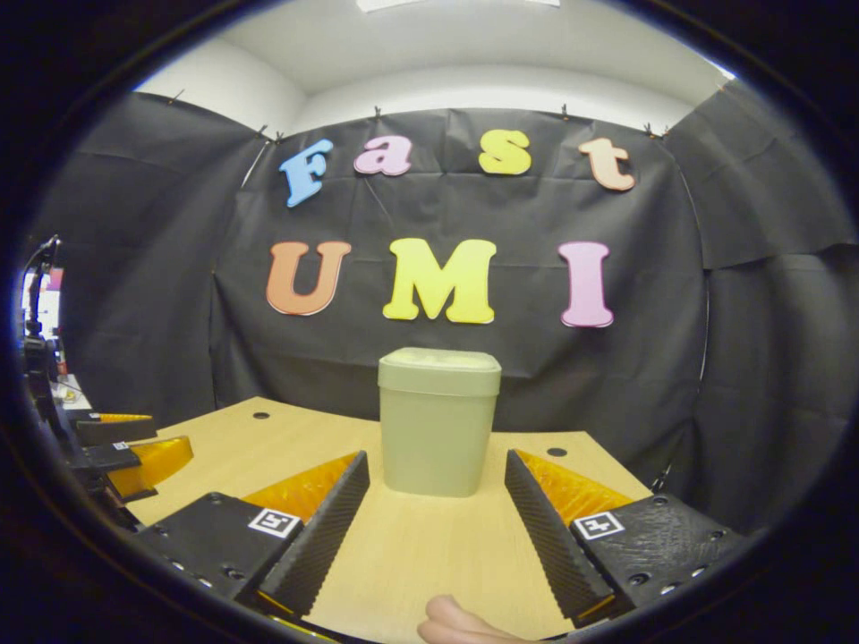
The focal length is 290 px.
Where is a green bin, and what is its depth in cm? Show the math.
Location: (438, 434)
Endpoints: (380, 418), (491, 427)
Size in pixels = √((491 - 380)² + (427 - 418)²) = 111 px
Real size ≈ 18.6 cm
Distance from the camera = focal length × real size / size in pixels = 290 × 18.6 / 111 = 48.6 cm
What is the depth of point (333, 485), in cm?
10.3
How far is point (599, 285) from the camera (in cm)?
75.9
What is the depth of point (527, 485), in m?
0.109
